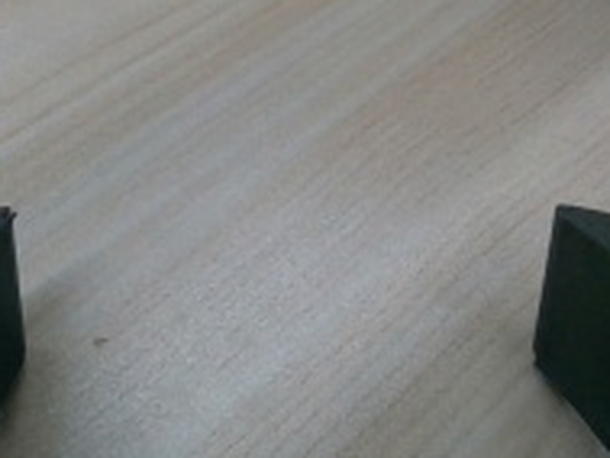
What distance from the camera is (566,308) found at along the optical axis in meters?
0.09

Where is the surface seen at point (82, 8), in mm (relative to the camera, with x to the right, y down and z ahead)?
(-44, -43, 132)

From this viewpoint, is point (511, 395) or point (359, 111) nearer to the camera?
point (511, 395)

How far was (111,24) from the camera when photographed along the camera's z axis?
0.429 feet

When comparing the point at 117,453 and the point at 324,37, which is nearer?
the point at 117,453

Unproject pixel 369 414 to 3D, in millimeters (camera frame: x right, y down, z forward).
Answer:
(9, 27, 103)

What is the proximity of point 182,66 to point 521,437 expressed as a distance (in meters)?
0.08

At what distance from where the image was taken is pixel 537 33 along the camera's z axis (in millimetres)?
141

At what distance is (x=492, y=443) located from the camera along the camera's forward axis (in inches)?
4.06

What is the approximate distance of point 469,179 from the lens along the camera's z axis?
4.86 inches

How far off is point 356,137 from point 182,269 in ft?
0.13

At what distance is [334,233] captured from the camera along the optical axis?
0.12 m

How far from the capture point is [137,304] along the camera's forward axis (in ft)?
0.35

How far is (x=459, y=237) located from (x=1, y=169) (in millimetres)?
77

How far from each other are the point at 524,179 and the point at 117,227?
0.07m

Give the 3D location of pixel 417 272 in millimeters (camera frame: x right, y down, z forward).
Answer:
(18, 7, 114)

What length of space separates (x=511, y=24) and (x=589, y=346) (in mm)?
79

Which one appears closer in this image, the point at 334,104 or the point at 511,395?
the point at 511,395

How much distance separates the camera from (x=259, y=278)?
0.11 m

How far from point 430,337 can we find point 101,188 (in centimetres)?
5.8

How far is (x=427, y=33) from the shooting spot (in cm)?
13.8
